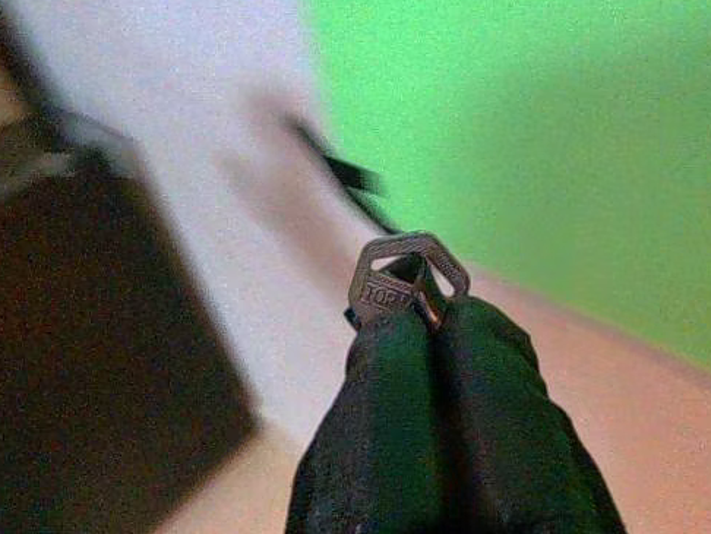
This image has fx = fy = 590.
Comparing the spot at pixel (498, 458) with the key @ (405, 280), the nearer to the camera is the spot at pixel (498, 458).
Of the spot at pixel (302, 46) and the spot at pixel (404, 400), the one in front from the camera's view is the spot at pixel (404, 400).
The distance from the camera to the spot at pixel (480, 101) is 24.0 cm.
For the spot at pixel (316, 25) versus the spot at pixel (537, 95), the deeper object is the spot at pixel (316, 25).
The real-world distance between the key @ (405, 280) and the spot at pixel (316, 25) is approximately 21.8 cm.
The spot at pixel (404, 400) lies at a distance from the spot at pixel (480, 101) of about 19.7 cm.
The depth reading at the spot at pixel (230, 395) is 81.0 cm.
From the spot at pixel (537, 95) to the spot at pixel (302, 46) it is 13.5 cm.
